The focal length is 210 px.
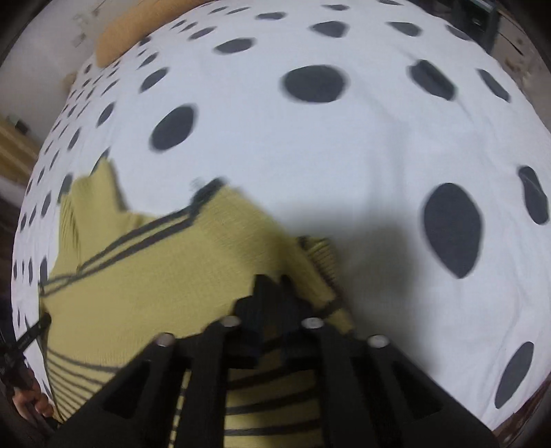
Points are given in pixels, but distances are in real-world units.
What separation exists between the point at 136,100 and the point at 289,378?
1.346 feet

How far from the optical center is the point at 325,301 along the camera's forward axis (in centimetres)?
11.3

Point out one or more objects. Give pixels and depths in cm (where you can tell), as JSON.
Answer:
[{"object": "turned-over striped hem", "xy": [320, 255], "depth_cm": 12.3}, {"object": "dotted sheet", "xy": [344, 155], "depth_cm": 14.5}, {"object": "orange-brown pillow", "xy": [120, 37]}]

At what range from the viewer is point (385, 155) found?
13.8cm

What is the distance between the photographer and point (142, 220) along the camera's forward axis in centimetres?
16.2

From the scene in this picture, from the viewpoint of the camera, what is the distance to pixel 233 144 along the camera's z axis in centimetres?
16.8

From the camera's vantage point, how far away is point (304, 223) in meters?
0.14

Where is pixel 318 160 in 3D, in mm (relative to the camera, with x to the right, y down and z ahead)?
(33, -49, 148)

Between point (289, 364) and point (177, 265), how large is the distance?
108 millimetres

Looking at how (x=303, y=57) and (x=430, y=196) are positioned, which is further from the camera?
(x=303, y=57)

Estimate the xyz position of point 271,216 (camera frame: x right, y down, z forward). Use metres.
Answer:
(-0.001, -0.007, 0.144)

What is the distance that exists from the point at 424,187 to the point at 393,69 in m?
0.16

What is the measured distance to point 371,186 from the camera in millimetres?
134

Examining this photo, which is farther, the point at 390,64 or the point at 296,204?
the point at 390,64

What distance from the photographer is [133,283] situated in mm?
144

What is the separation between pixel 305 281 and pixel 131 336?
15.4 centimetres

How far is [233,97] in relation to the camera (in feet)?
0.62

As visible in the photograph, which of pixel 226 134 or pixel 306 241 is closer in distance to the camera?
pixel 306 241
